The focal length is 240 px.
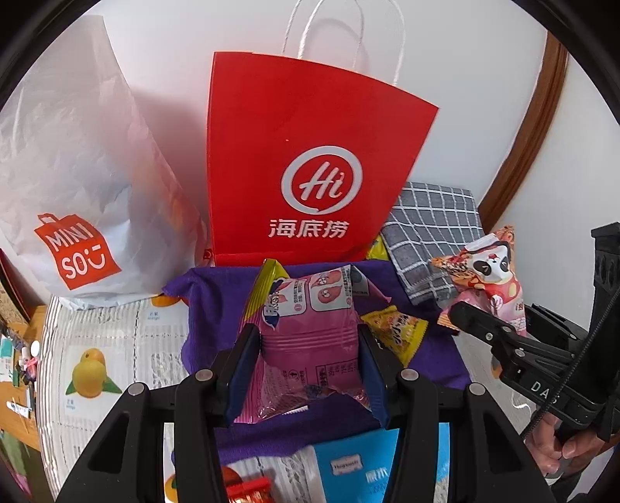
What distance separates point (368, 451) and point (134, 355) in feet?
0.866

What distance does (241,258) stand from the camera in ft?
0.943

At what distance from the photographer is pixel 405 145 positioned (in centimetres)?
21.4

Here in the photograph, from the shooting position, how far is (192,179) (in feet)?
0.974

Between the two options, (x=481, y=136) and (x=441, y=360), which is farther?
(x=481, y=136)

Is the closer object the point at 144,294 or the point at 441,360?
the point at 144,294

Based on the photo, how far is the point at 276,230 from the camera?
268 millimetres

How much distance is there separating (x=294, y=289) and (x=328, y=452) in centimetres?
15.0

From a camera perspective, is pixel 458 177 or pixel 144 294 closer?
pixel 144 294

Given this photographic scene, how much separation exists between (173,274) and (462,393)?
28.9 cm

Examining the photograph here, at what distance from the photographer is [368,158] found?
21.7 cm

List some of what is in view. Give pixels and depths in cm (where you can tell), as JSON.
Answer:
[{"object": "small yellow packet", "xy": [395, 329], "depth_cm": 26.8}, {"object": "white plastic shopping bag", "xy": [74, 163]}, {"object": "purple cloth", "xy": [217, 294], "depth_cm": 27.2}, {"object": "fruit-print table cover", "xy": [97, 356]}, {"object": "pink snack packet", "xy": [310, 341], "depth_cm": 9.9}, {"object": "panda bag", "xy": [491, 283], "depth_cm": 12.3}]

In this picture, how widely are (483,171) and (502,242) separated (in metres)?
0.497

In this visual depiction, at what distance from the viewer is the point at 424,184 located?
1.389 ft

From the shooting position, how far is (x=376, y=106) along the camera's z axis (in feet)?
0.565

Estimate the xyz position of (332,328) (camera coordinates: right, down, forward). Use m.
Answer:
(0.011, 0.025, 0.100)

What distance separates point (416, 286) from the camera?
31.4cm

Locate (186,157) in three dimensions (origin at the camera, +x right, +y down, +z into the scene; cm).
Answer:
(-16.2, -15.2, 27.0)
